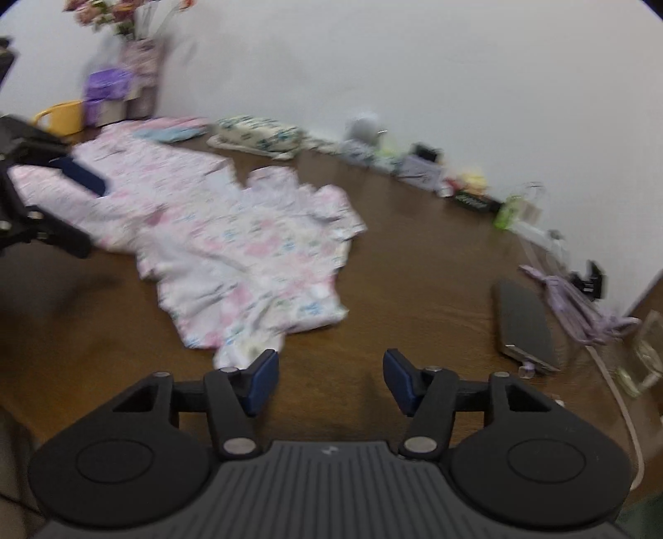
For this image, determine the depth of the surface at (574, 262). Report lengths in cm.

72.5 cm

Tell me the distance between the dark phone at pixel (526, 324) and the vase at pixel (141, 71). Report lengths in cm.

100.4 cm

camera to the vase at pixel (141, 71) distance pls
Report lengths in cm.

57.8 cm

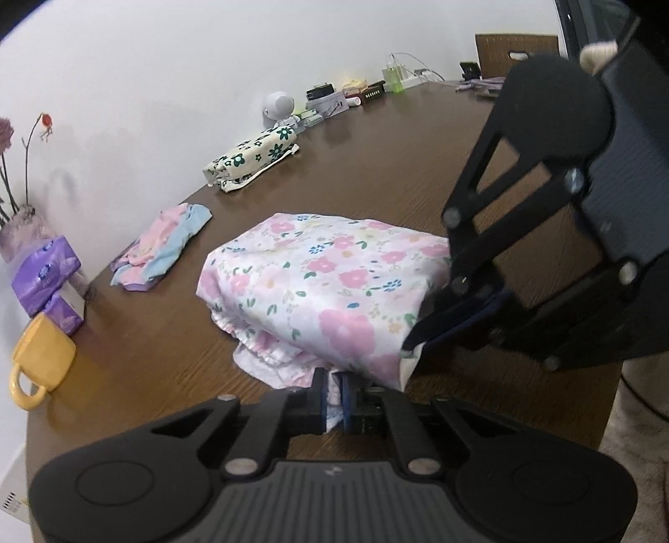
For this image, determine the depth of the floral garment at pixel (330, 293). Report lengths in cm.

15.3 cm

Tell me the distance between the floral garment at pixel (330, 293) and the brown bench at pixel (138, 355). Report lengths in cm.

23.4 cm

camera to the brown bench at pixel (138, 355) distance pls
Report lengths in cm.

26.7 cm

